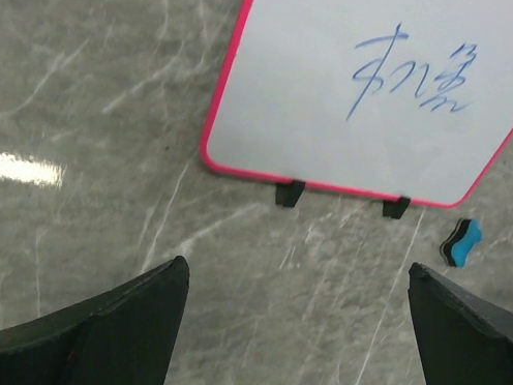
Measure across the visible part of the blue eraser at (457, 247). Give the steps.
Actual size ≈ 7.4 cm
Edge pixels: (447, 263), (475, 220)
Apparent size = √((475 − 447)² + (263 − 220)²) = 51 px
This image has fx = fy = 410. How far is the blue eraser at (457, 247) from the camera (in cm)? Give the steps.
Depth = focal length × actual size ÷ apparent size = 410 × 7.4 ÷ 51 = 59.5 cm
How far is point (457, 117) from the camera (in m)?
0.426
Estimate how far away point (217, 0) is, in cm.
37.9
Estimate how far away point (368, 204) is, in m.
0.485
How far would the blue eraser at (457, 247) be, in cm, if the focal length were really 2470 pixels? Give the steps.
Depth = focal length × actual size ÷ apparent size = 2470 × 7.4 ÷ 51 = 358.4 cm
